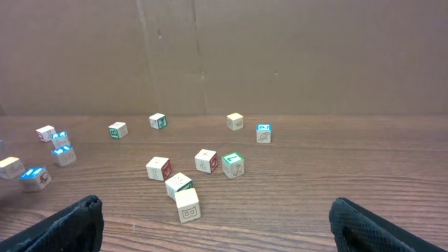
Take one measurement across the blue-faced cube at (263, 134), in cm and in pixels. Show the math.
Actual span ≈ 4.0 cm
Edge pixels: (263, 124), (263, 143)
Span in pixels = 143 - 124 = 19 px
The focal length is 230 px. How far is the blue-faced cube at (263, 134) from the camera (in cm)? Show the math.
Distance from the camera = focal length * actual span / span in pixels = 230 * 4.0 / 19 = 48.4 cm
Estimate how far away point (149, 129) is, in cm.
59.5
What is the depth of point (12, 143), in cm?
58.5
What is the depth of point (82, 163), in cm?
47.2
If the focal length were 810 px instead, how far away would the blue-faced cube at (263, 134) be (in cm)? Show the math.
Distance from the camera = focal length * actual span / span in pixels = 810 * 4.0 / 19 = 170.5 cm
